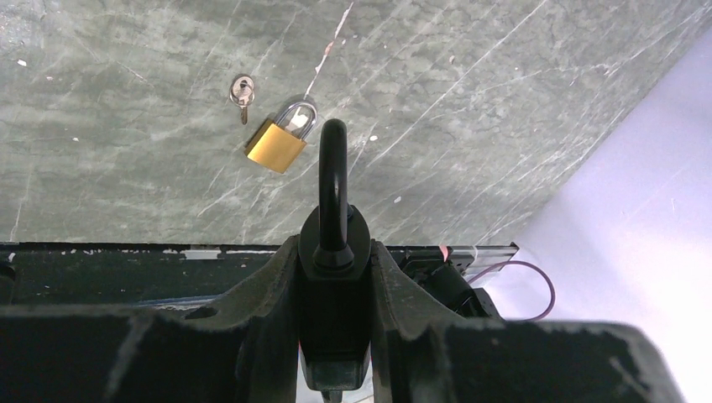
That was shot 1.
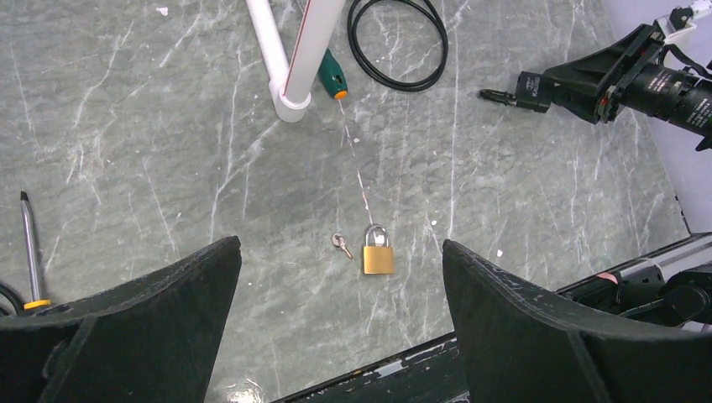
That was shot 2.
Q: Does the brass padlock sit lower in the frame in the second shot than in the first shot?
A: yes
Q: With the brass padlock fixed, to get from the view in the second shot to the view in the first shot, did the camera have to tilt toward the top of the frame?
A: no
